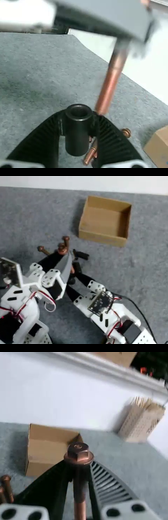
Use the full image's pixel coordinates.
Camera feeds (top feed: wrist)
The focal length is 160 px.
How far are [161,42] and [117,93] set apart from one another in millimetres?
195

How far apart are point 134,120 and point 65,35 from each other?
0.54 metres

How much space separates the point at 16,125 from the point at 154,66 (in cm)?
40.8

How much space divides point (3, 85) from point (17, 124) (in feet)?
0.37

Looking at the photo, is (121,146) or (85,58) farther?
(85,58)

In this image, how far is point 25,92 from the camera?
0.35m

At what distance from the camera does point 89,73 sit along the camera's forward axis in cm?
50.6

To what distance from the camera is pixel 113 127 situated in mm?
104

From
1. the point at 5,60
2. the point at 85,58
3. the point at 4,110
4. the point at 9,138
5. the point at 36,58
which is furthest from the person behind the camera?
the point at 85,58

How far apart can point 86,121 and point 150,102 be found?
1.297 feet

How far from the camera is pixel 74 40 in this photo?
0.73 meters

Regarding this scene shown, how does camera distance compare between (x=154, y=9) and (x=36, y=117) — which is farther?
(x=154, y=9)

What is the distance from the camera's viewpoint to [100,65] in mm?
579

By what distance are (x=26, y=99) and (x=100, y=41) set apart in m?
0.41

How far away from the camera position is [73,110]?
120 mm

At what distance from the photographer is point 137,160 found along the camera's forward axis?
0.08 meters

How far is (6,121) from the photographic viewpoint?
27.7 centimetres

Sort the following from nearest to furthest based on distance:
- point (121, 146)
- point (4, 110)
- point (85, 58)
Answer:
point (121, 146) → point (4, 110) → point (85, 58)

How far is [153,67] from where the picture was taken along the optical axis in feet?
1.61

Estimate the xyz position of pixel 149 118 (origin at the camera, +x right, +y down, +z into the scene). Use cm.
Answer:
(15.8, 8.3, 39.5)

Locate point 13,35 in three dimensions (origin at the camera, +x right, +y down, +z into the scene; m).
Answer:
(-0.250, -0.173, 0.586)

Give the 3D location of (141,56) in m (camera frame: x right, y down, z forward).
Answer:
(0.183, -0.087, 0.518)

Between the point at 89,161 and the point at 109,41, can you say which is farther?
the point at 109,41
